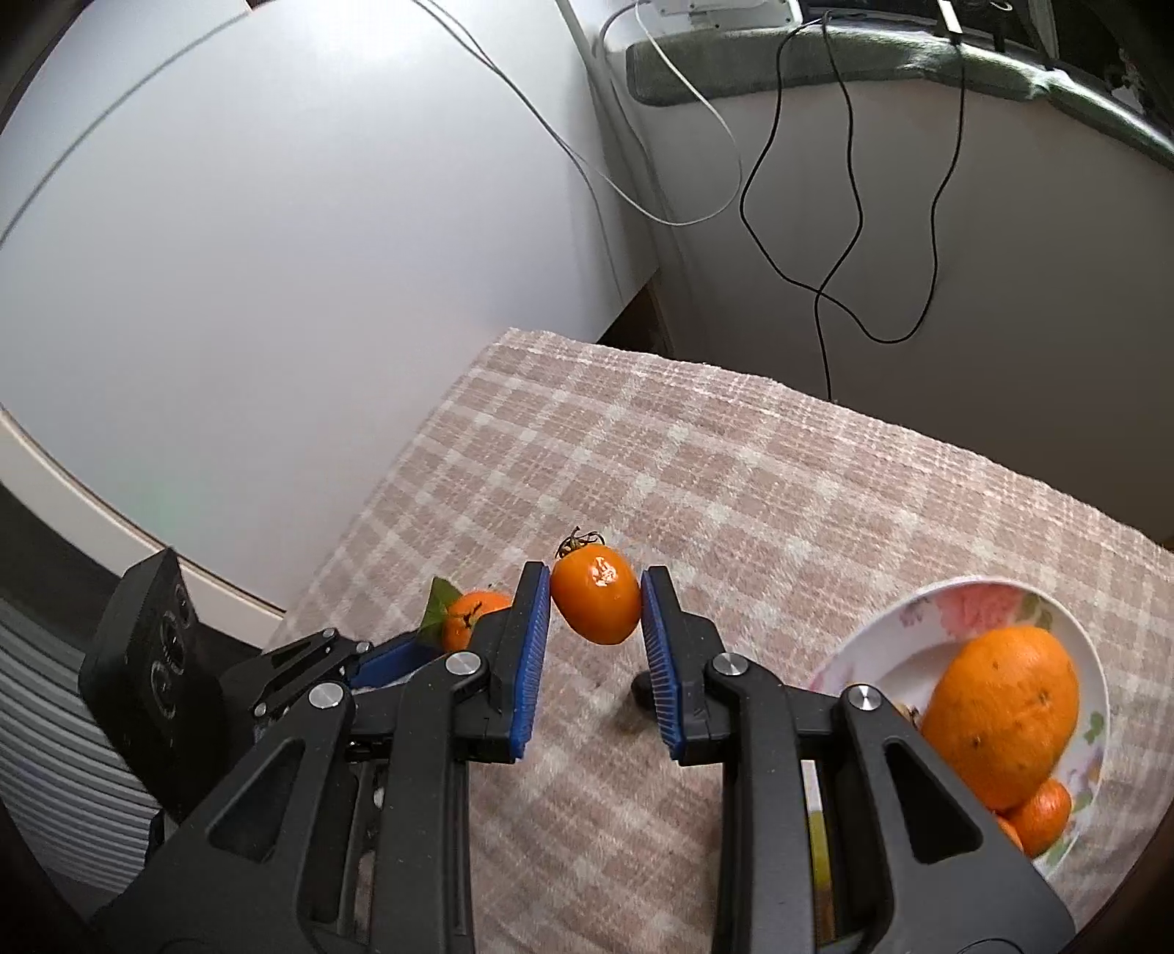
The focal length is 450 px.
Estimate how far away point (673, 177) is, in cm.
46.1
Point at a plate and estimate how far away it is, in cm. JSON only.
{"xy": [940, 610], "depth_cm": 14.0}
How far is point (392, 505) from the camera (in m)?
0.331
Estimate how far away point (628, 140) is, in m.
0.442
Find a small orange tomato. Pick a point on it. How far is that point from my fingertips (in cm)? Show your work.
Where the fingertips would meet: at (593, 588), depth ≈ 12.9 cm
Small orange tomato: at (596, 596), depth ≈ 12.6 cm
Forward = object depth - fingertip depth = 12.6 - 12.9 = -0.3 cm
Right of the fingertips ≈ 0.1 cm
Down from the fingertips ≈ 0.2 cm
Total distance = √(forward² + right² + down²) = √((-0.3)² + 0.1² + 0.2²) = 0.4 cm
